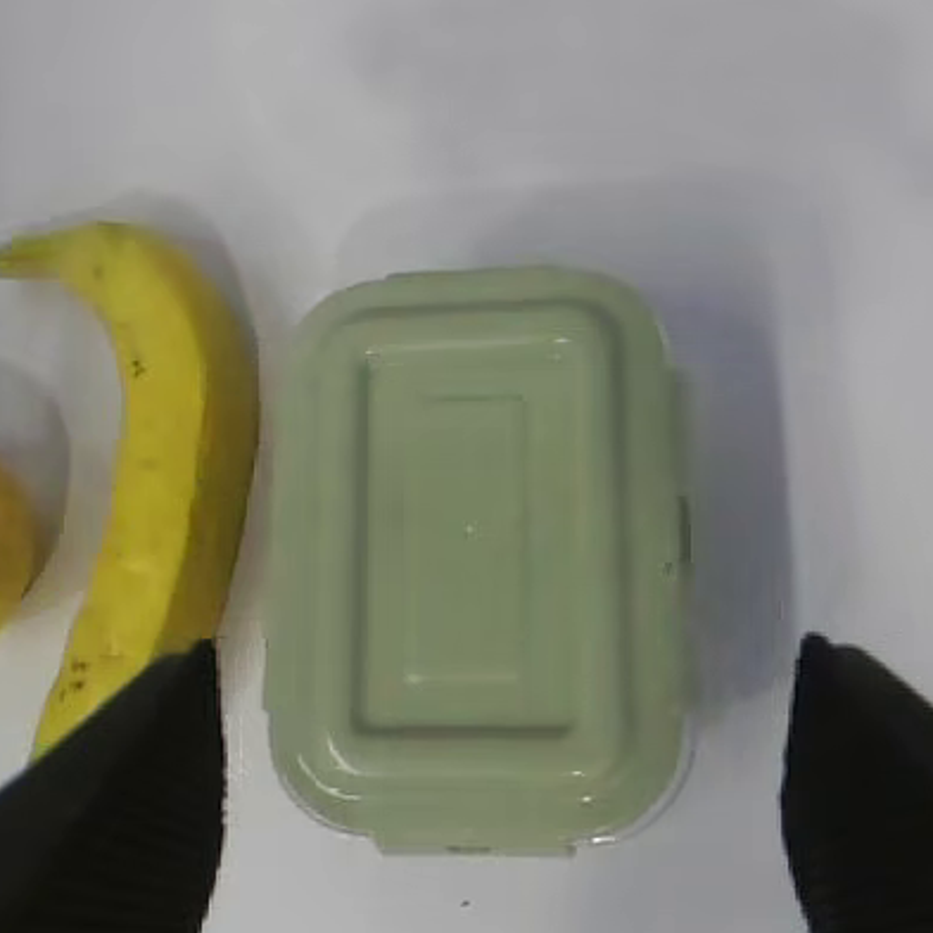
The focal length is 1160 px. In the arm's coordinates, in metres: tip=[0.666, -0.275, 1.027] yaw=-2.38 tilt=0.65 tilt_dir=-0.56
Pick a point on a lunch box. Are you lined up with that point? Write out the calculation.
Lunch box: at (471, 551)
Spot straight below the gripper: (611, 720)
Error right in the image: about -0.034 m
Error up in the image: about 0.041 m
Image right, in the arm's axes = (cos(yaw), sin(yaw)) = (cos(-2.38), sin(-2.38)) = (-0.724, -0.690)
Image up, in the arm's axes = (-sin(yaw), cos(yaw)) = (0.690, -0.724)
Move = error right * image right + error up * image up = -0.034 * (-0.724, -0.690) + 0.041 * (0.690, -0.724) = (0.053, -0.006) m
Goal = tip + move = (0.666, -0.275) + (0.053, -0.006) = (0.719, -0.281) m
Distance to move = sqrt(0.053^2 + (-0.006)^2) = 0.053 m
Lined up (within 0.02 m)? 0.053 >= 0.02, so no
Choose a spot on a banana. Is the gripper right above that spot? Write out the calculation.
Banana: at (162, 502)
Spot straight below the gripper: (611, 720)
Error right in the image: about -0.129 m
Error up in the image: about 0.062 m
Image right, in the arm's axes = (cos(yaw), sin(yaw)) = (cos(-2.38), sin(-2.38)) = (-0.724, -0.690)
Image up, in the arm's axes = (-sin(yaw), cos(yaw)) = (0.690, -0.724)
Move = error right * image right + error up * image up = -0.129 * (-0.724, -0.690) + 0.062 * (0.690, -0.724) = (0.136, 0.044) m
Goal = tip + move = (0.666, -0.275) + (0.136, 0.044) = (0.802, -0.231) m
Distance to move = sqrt(0.136^2 + 0.044^2) = 0.143 m
Lined up (within 0.02 m)? 0.143 >= 0.02, so no
